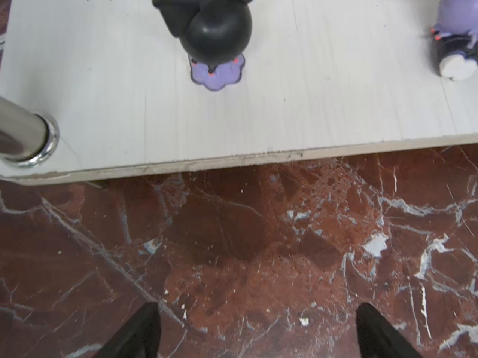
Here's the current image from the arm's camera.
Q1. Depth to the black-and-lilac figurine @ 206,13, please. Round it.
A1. 11 cm.

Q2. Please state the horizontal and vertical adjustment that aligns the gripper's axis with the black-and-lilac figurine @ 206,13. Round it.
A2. 2 cm to the left, then 10 cm up.

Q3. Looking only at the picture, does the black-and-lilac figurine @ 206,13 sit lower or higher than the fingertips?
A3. Higher.

